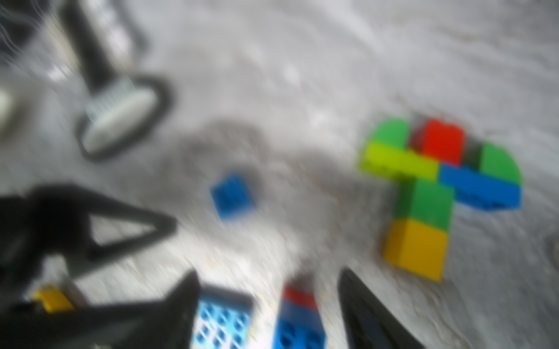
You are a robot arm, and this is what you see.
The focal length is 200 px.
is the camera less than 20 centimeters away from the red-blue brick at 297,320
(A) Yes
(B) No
(A)
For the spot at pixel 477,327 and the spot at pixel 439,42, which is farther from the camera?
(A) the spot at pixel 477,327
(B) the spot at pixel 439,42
(B)
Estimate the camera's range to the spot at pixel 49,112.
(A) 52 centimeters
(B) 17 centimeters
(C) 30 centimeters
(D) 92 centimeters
(C)
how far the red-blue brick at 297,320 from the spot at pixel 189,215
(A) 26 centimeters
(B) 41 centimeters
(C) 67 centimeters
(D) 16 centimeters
(D)
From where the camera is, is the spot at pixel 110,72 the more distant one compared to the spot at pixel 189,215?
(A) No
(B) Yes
(B)
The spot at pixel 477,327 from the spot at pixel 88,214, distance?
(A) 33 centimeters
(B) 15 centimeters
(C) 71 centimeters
(A)
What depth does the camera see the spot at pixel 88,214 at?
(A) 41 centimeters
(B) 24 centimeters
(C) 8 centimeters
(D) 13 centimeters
(D)
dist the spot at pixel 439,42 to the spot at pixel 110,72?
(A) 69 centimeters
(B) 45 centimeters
(B)
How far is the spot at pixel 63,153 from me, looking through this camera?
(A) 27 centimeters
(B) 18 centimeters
(A)
